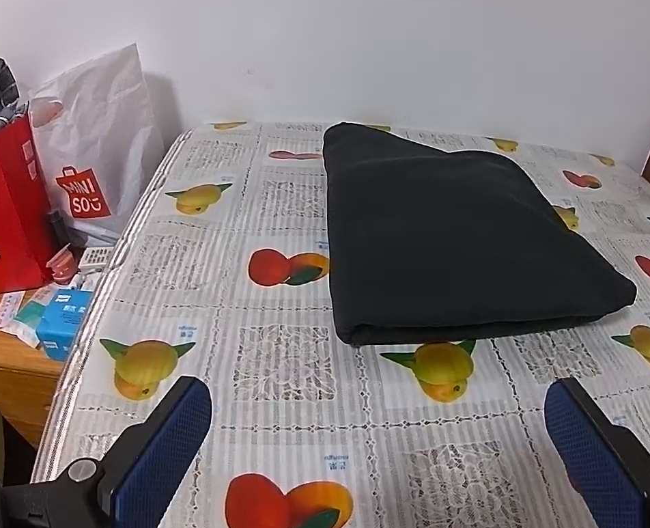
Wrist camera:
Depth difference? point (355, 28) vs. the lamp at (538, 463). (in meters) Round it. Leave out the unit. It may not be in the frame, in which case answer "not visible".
not visible

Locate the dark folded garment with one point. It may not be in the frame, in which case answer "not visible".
(465, 240)

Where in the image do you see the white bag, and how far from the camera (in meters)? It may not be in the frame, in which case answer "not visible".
(97, 149), 0.56m

